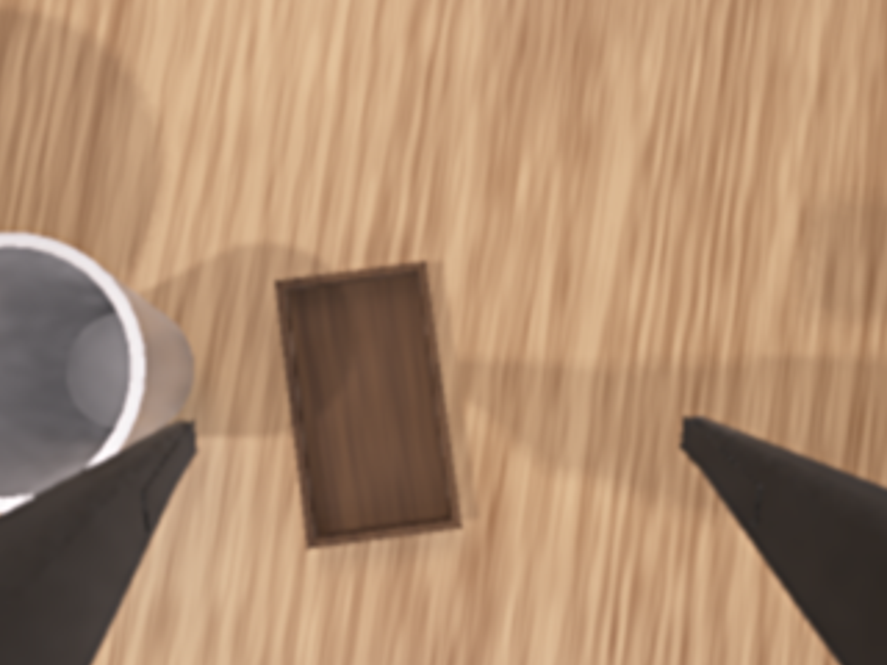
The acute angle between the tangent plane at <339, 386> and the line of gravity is 90°.
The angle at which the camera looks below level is 84°.
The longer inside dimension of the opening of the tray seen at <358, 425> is 8.9cm.
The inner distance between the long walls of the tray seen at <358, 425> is 4.9cm.
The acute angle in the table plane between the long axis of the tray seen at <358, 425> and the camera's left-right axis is 82°.
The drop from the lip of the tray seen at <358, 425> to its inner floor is 0.8cm.
